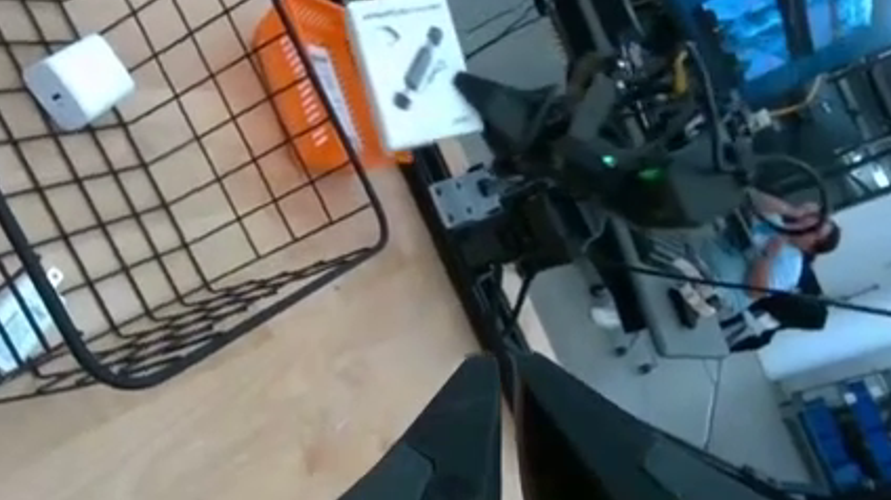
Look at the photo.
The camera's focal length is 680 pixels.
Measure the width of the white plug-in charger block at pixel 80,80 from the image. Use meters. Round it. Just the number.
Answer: 0.05
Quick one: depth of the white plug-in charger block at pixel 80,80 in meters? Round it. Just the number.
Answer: 0.38
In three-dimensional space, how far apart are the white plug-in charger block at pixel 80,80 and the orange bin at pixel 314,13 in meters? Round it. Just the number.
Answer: 0.25
